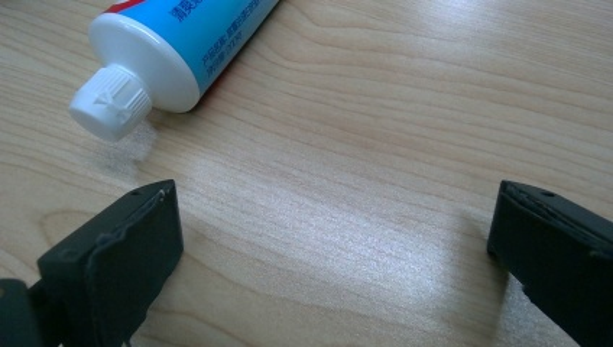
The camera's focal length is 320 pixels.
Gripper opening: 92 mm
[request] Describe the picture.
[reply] A blue and white tube with a white cap lies on a light wood-grain surface, with two black gripper fingers open in the foreground.
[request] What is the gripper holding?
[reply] nothing
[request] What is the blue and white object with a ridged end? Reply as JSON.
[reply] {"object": "toothpaste tube"}
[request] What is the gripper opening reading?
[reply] The gripper opening reads 92 mm.
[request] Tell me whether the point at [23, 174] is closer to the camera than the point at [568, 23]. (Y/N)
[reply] Y
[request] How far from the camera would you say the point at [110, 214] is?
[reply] About 6.5 centimeters
